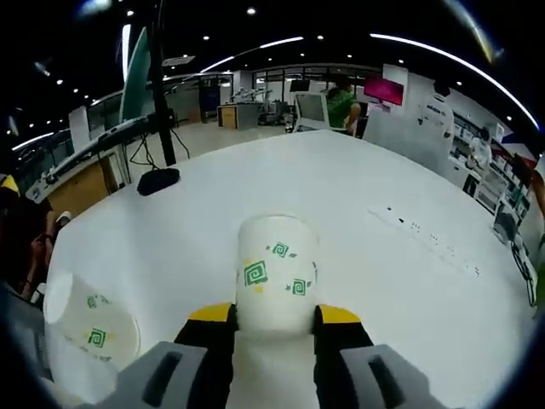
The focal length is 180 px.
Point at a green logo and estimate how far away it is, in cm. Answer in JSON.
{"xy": [256, 272], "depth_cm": 10.3}
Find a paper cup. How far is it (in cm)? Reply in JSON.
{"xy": [277, 272], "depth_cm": 10.0}
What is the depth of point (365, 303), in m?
0.147
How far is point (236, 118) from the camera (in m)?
4.121
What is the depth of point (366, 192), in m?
0.323
